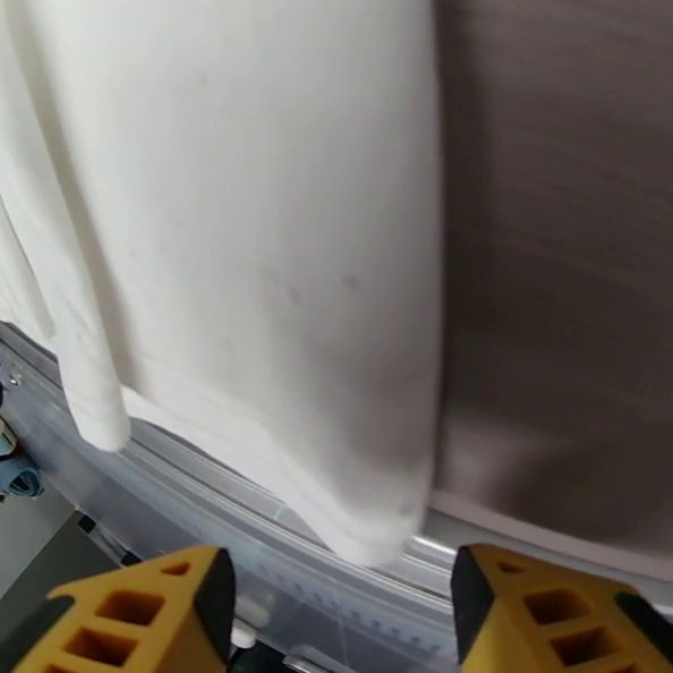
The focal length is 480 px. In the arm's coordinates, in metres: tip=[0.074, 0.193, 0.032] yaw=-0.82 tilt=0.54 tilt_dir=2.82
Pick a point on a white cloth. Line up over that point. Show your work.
White cloth: at (181, 181)
Going straight down, the gripper lands at: (383, 537)
Offset right in the picture ≈ -0.046 m
Offset up in the picture ≈ 0.066 m
Picture right, in the arm's axes = (cos(yaw), sin(yaw)) = (cos(-0.82), sin(-0.82)) = (0.682, -0.731)
Picture up, in the arm's axes = (-sin(yaw), cos(yaw)) = (0.731, 0.682)
Move = offset right × picture right + offset up × picture up = -0.046 × (0.682, -0.731) + 0.066 × (0.731, 0.682) = (0.017, 0.079) m
New position = tip + move = (0.074, 0.193) + (0.017, 0.079) = (0.091, 0.272) m
Distance to move = √(0.017² + 0.079²) = 0.081 m
Lined up before moving (within 0.02 m)? 0.081 ≥ 0.02, so no
